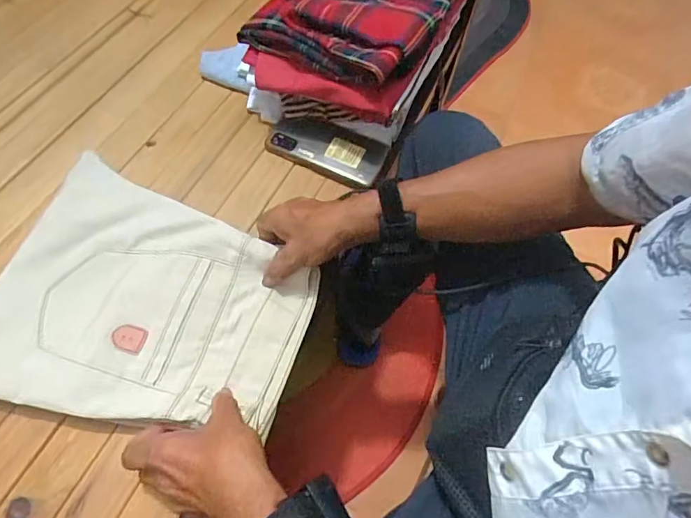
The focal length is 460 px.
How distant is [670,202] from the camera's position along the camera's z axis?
0.313 metres

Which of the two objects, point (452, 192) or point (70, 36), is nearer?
point (452, 192)

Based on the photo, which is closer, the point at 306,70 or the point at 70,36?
the point at 306,70

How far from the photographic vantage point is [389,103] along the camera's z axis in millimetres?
552

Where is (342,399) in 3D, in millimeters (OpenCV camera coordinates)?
(-6, 248, 829)

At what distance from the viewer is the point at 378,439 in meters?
0.817

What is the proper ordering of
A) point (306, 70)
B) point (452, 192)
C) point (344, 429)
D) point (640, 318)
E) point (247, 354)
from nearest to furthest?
point (640, 318), point (452, 192), point (247, 354), point (306, 70), point (344, 429)

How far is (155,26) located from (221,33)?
0.112m

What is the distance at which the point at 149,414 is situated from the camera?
0.436 m

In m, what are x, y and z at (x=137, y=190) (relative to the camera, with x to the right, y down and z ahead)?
(-0.251, -0.083, 0.550)

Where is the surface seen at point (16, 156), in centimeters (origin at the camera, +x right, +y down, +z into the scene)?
(-43.3, -13.6, 59.7)

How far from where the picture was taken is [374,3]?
0.558 m

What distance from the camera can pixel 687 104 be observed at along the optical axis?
305mm

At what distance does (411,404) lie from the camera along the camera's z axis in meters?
0.860

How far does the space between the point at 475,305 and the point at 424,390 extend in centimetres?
41.0

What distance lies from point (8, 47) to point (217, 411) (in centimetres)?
77.1

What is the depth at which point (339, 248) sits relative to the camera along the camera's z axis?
46.6 centimetres

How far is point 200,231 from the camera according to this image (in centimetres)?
52.5

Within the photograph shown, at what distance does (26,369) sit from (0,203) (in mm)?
246

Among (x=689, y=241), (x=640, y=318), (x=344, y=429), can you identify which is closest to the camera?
(x=689, y=241)

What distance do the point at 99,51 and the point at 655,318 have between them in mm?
793

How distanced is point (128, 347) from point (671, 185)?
0.486 meters
